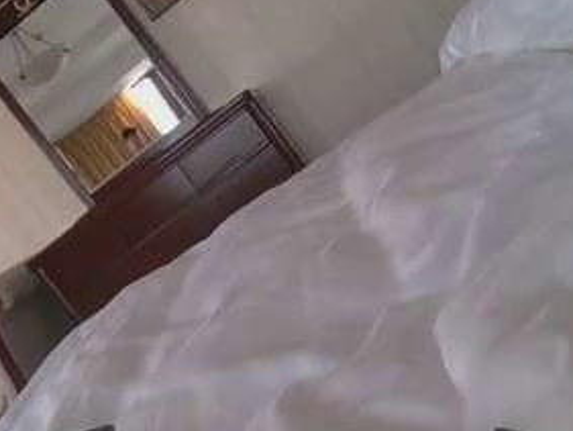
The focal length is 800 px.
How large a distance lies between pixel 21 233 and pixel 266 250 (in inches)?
121.49

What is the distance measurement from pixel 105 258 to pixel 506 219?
293.4 centimetres

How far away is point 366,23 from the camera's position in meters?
3.564

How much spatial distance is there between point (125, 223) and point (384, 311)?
2.843 m

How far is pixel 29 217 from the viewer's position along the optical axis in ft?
12.277

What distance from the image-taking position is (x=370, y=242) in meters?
0.671

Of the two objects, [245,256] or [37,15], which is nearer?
[245,256]

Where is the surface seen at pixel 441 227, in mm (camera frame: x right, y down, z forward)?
(107, 9, 554)

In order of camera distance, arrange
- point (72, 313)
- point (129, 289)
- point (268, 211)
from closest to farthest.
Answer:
point (268, 211) < point (129, 289) < point (72, 313)

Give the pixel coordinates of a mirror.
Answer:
[76, 64]

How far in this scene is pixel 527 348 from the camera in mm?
310

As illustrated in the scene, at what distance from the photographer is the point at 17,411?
125.4 cm

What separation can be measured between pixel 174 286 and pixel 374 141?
1.251 ft

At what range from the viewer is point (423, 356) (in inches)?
15.96

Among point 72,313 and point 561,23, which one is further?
point 72,313

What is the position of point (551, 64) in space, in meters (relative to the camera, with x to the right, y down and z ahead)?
(0.262, -0.149, 0.805)

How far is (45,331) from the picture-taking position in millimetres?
3366

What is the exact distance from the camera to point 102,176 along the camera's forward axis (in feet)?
12.041
